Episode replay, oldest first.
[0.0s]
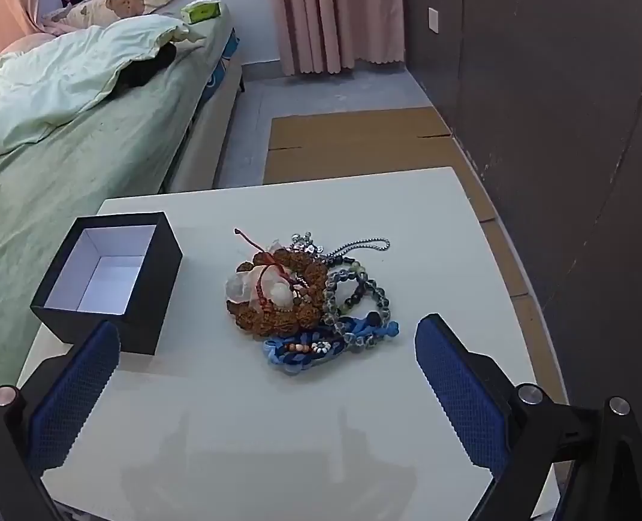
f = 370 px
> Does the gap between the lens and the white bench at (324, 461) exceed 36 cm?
No.
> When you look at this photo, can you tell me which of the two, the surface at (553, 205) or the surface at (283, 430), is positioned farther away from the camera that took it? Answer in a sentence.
The surface at (553, 205) sits farther back.
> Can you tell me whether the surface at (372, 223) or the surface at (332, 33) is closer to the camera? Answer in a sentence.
The surface at (372, 223) is closest.
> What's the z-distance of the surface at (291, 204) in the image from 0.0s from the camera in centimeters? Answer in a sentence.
The depth is 39.8 cm.
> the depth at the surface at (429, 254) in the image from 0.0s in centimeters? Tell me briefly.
Looks like 33.5 cm.
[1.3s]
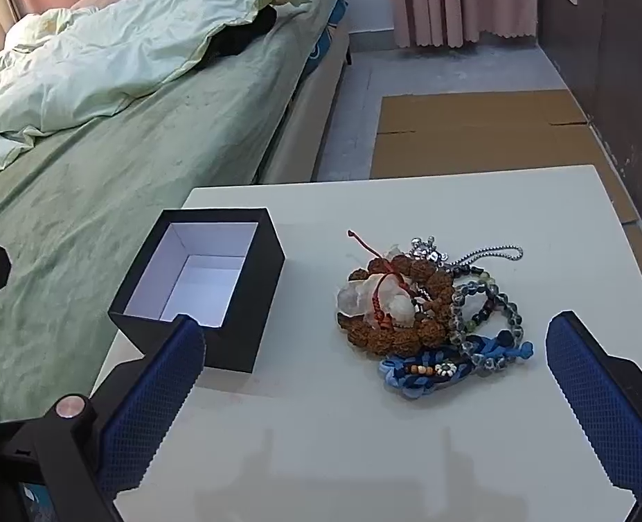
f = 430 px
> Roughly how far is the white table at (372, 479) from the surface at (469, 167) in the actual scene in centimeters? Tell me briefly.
About 101.3 cm, straight-line.
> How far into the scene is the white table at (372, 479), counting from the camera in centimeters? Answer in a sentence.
Its depth is about 24.0 cm.
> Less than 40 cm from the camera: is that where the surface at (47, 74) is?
No.
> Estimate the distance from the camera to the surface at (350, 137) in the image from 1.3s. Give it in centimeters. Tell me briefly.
Approximately 131.9 cm.
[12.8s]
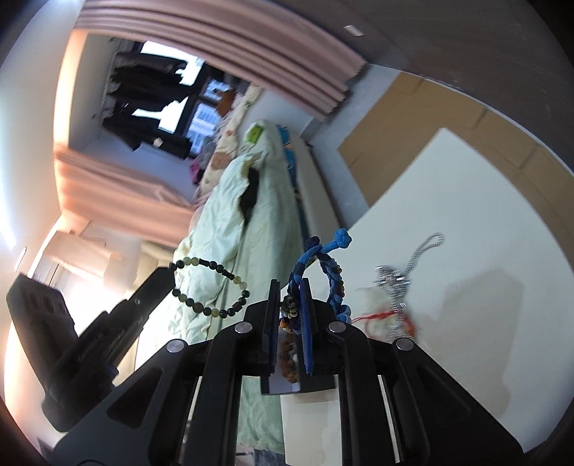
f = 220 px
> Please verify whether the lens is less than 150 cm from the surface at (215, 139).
No.
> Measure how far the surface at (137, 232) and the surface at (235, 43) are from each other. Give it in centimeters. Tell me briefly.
Around 221.4 cm, point to point.
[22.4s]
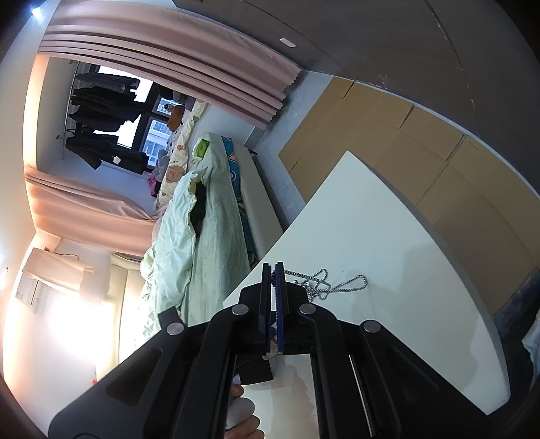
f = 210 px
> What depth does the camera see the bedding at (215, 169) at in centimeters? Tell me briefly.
About 107.0 cm.
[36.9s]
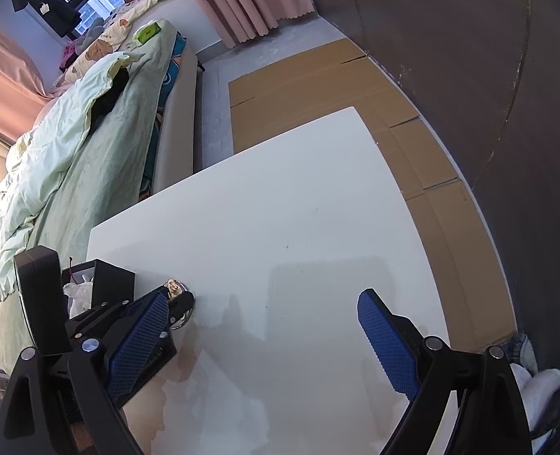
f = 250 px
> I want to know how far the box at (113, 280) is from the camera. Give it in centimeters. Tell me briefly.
23.8 cm, roughly.
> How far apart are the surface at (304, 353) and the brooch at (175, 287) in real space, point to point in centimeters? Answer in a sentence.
The distance is about 14.5 cm.
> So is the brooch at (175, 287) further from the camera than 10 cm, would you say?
Yes.
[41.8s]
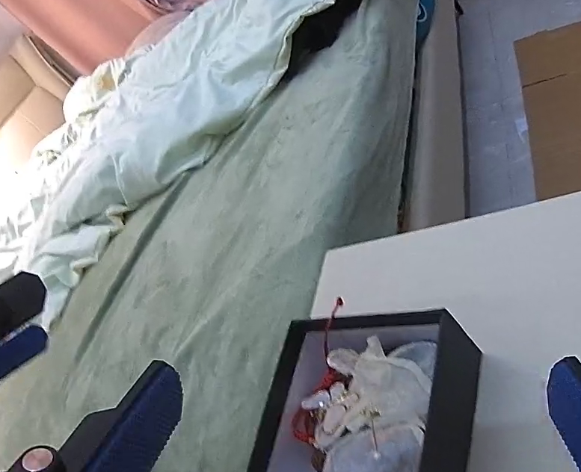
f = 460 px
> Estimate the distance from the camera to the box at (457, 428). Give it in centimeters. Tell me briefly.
Maybe 20.9 cm.
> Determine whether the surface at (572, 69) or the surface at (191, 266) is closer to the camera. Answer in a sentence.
It's the surface at (191, 266).
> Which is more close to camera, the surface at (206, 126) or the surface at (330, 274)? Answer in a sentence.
That's the surface at (330, 274).
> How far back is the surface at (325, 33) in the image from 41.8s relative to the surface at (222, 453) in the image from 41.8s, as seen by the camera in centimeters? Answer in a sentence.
It's 39.1 cm farther away.
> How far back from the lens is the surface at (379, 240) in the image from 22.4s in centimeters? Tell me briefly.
Estimated at 20.5 cm.
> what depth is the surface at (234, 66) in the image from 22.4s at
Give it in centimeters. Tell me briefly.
Estimated at 119.3 cm.
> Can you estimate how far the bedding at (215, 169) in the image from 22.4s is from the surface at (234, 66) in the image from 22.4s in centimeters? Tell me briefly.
Somewhere around 83.6 cm.
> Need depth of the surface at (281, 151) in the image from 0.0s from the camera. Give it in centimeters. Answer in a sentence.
It's roughly 128.1 cm from the lens.
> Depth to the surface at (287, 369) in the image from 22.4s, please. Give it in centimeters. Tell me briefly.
Maybe 25.6 cm.
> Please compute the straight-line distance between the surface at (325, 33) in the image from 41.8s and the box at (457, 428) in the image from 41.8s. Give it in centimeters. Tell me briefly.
Roughly 68.5 cm in a straight line.
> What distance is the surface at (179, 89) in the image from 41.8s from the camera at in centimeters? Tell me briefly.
Depth: 80.7 cm.
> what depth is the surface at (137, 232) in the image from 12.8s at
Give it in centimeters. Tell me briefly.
Maybe 216.4 cm.
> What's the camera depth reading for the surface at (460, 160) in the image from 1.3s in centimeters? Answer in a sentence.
It's 111.9 cm away.
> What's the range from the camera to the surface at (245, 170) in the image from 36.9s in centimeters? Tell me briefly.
About 26.9 cm.
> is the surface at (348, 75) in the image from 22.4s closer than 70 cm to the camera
No.
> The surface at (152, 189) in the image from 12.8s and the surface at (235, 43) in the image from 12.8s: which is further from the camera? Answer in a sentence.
The surface at (152, 189) in the image from 12.8s is further away.
